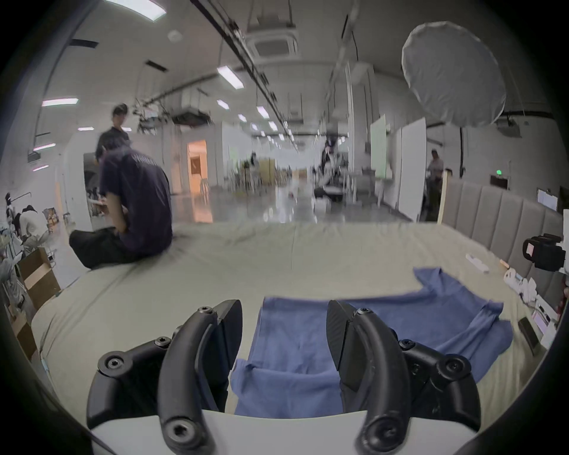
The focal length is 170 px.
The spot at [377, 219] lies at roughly 2.69 metres from the camera.
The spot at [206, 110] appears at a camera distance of 5.55 metres.
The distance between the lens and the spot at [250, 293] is 0.41 metres.
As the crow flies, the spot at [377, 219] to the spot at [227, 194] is 4.76 metres.
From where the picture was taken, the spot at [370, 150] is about 4.98 metres away.
